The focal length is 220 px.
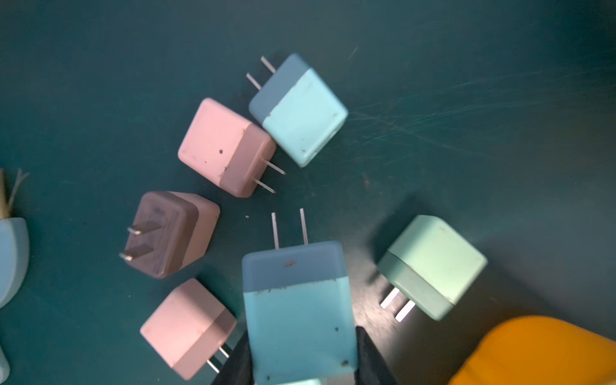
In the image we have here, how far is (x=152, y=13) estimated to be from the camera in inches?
5.73

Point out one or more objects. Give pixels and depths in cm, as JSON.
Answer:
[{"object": "light-blue plug", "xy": [300, 110], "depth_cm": 12.1}, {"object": "mint plug", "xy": [433, 267], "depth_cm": 12.4}]

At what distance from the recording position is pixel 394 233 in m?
0.148

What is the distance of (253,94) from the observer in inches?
5.74

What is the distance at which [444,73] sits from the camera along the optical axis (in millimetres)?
138

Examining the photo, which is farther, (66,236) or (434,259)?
(66,236)

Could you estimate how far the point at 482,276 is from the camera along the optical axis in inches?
5.79

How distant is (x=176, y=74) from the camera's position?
5.83 inches

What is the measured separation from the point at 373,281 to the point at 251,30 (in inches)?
7.06

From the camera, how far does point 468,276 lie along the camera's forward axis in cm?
12.4

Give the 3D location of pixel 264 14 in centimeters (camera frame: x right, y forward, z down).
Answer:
(-2.6, 14.1, -11.6)

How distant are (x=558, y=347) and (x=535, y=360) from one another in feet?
0.051

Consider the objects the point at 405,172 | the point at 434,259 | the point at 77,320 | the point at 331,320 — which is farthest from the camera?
the point at 77,320

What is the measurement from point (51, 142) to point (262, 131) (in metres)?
0.164

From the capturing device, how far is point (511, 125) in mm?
138

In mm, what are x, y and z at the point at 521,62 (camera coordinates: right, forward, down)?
(135, 135, -83)

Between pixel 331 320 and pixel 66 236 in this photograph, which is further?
pixel 66 236

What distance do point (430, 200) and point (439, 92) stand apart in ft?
0.214
